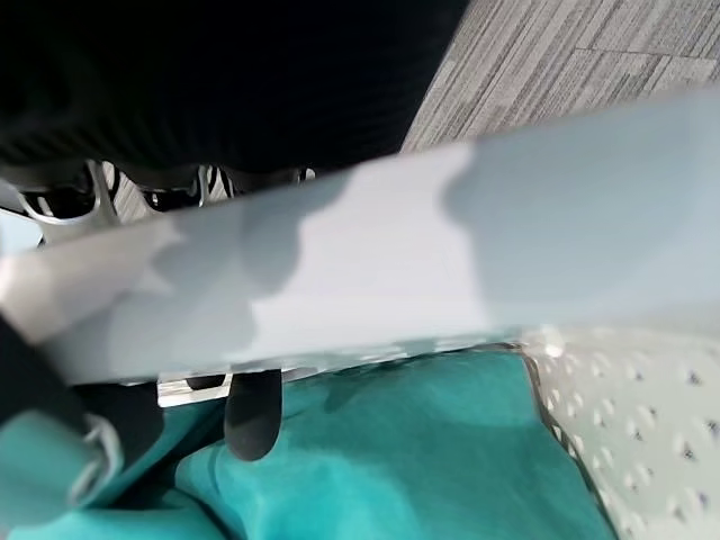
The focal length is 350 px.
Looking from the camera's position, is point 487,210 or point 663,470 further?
point 663,470

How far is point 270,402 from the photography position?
0.394 ft

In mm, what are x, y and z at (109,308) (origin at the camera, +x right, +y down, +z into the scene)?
(-42, 4, 64)

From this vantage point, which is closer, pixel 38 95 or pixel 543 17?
pixel 38 95

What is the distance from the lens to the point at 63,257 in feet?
0.215

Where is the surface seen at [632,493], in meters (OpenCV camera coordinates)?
(0.103, 0.073, 0.125)

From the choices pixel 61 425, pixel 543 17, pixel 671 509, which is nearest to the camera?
pixel 61 425

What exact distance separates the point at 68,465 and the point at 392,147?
0.082 meters

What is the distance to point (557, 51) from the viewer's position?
2.458 feet

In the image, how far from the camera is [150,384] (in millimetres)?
79

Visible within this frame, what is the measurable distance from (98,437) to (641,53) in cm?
93.5

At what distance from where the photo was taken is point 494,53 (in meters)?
0.855

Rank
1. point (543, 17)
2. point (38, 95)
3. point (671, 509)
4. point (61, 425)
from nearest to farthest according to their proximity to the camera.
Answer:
point (38, 95) → point (61, 425) → point (671, 509) → point (543, 17)

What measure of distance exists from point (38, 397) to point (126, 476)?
10.2 centimetres

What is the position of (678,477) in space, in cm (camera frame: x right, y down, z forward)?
(10.0, 5.6, 10.4)

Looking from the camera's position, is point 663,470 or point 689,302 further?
point 663,470

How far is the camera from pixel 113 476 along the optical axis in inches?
2.98

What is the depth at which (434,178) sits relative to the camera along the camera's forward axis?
1.94 inches

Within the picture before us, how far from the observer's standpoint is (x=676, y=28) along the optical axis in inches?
23.56

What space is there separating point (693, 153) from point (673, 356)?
0.091 meters

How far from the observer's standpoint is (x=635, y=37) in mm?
647

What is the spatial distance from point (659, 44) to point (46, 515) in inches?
37.45

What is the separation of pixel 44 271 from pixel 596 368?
0.172 metres
